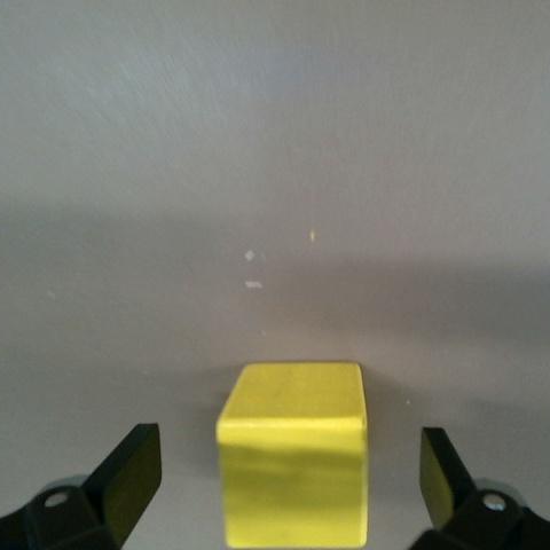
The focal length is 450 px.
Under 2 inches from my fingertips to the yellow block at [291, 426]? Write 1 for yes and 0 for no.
1
